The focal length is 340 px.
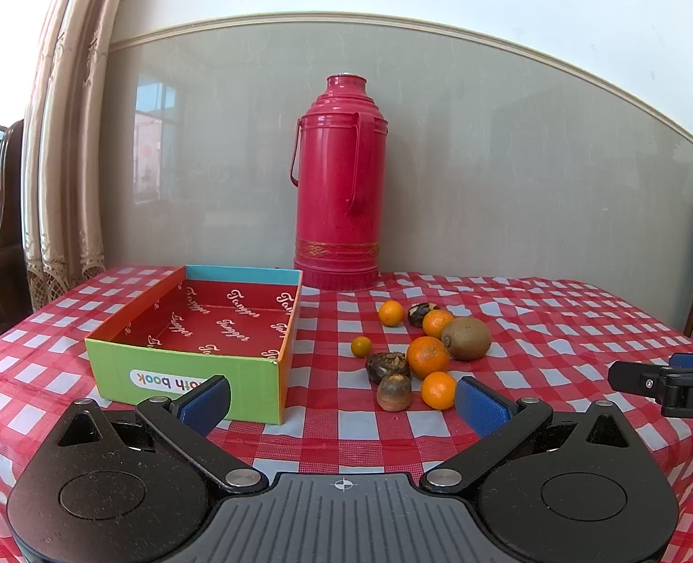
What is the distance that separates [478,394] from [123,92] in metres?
0.880

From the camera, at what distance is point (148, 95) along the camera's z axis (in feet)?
1.935

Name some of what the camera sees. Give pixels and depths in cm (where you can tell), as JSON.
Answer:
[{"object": "red thermos", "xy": [340, 186], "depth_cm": 51.4}, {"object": "largest orange", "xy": [428, 356], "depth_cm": 30.1}, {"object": "table", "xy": [550, 310]}, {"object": "kiwi", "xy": [466, 337], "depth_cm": 34.5}, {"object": "box", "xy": [193, 342], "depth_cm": 34.9}, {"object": "very small orange fruit", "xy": [361, 347], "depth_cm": 35.2}]

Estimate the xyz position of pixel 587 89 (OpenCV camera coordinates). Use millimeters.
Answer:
(614, -499, 607)

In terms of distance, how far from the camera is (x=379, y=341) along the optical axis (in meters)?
0.393

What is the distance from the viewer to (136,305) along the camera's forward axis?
0.308 meters

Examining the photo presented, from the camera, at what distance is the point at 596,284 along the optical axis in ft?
2.438

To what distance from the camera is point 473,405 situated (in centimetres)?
11.8

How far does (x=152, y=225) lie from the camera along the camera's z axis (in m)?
0.669

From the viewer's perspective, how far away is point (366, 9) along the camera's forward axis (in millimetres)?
570

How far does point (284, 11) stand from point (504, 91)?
20.11 inches

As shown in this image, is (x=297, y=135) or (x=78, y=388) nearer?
(x=78, y=388)

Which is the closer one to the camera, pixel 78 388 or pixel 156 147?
pixel 78 388

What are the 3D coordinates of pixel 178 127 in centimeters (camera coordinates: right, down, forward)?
(-35.7, -33.4, 61.7)

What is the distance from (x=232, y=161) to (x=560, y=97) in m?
0.774

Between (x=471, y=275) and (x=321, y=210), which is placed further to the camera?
(x=471, y=275)

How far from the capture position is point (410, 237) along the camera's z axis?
69.9 cm

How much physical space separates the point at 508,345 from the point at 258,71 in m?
0.675
